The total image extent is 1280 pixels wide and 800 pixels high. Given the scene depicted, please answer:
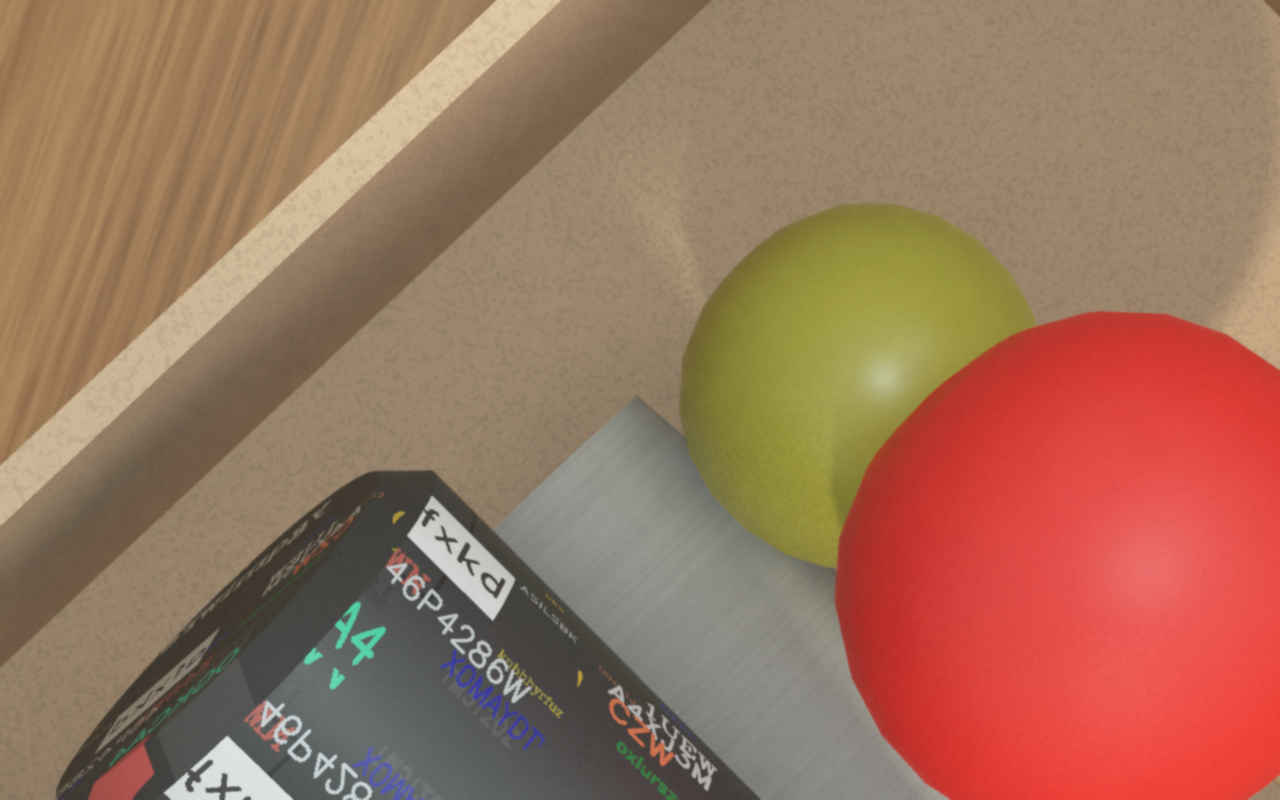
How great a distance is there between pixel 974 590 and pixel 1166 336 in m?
0.05

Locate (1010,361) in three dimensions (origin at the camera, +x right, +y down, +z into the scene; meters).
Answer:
(0.054, -0.006, 0.464)

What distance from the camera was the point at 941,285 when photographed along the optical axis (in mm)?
510

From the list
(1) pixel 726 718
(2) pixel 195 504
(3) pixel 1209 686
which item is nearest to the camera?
(3) pixel 1209 686

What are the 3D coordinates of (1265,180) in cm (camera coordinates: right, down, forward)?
(11.6, -4.1, 59.2)

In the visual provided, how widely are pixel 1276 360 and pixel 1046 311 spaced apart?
0.04 m

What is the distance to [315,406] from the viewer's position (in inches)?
23.29

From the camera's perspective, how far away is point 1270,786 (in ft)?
1.94

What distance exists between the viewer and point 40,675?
591 mm

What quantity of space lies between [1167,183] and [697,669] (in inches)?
5.41

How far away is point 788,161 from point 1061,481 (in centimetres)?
16.2

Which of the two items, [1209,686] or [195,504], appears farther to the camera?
[195,504]

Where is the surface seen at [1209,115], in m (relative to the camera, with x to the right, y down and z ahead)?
(0.106, -0.053, 0.592)

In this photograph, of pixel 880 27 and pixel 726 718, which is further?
pixel 880 27

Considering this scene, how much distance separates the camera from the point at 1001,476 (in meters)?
0.45

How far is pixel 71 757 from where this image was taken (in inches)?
23.26

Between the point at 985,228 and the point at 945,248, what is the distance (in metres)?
0.08

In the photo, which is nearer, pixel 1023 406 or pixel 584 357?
pixel 1023 406

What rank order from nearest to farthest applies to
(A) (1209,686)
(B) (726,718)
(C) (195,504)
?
(A) (1209,686) → (B) (726,718) → (C) (195,504)

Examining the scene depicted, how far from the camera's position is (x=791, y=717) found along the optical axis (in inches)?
20.80

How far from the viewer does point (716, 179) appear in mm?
592

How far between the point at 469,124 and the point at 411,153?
0.084 ft

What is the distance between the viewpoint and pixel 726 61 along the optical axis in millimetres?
592
